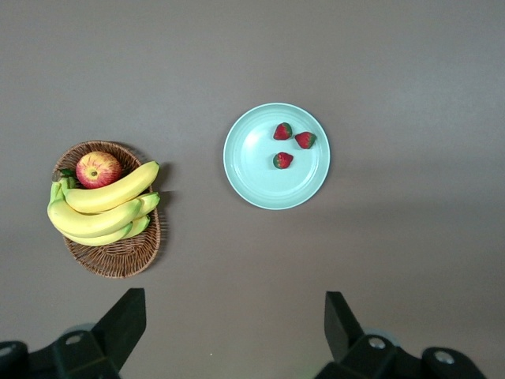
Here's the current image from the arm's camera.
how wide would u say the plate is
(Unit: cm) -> 20.0 centimeters
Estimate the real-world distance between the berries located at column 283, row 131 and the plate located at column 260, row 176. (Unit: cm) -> 10.0 centimeters
